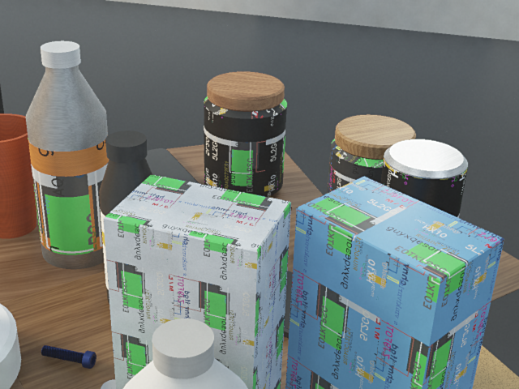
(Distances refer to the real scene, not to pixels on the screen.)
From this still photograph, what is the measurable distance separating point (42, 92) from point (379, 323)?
0.343m

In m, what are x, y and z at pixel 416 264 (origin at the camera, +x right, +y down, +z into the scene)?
(0.079, 0.035, 0.388)

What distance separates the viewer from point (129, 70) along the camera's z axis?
333.3 cm

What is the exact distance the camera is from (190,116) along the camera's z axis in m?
2.898

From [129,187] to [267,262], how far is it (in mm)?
184

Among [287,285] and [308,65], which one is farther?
[308,65]

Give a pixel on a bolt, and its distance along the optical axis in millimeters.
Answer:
(70,356), 557 millimeters

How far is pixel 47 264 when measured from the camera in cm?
67.6

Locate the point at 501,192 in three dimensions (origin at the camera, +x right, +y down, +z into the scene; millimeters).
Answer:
(765, -6, 2428)

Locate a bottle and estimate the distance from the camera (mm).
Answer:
[67, 160], 621 mm

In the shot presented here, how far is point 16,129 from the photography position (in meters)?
0.713

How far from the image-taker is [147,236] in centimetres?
41.8

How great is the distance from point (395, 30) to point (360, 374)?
3743 millimetres

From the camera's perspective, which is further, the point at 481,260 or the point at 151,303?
the point at 151,303

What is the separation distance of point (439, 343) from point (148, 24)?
3.735 metres

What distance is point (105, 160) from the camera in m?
0.646

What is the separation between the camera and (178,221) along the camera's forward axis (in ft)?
1.383

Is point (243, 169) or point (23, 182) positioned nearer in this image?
point (23, 182)

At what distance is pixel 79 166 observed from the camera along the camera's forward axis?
2.056ft
